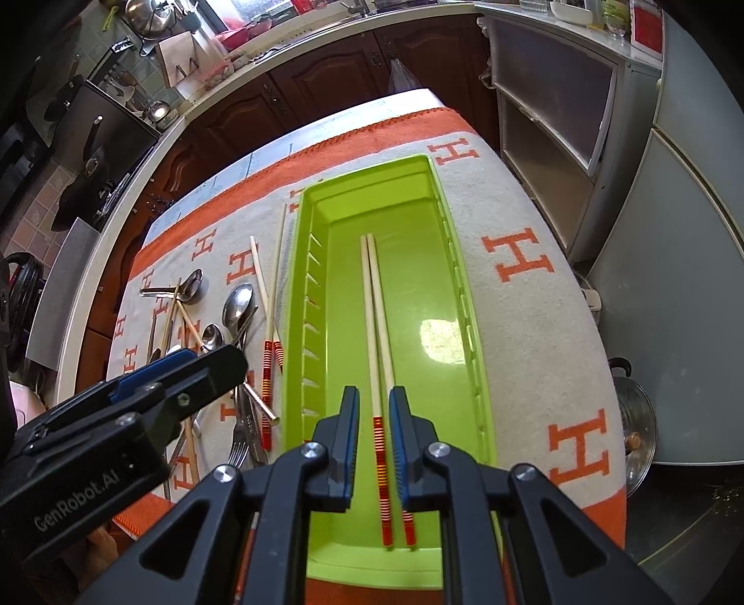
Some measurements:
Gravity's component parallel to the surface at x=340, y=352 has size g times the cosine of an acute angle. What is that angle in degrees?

89

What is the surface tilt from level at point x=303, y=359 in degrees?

83

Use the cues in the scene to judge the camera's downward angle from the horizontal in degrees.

58

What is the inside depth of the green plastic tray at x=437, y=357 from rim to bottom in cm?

4

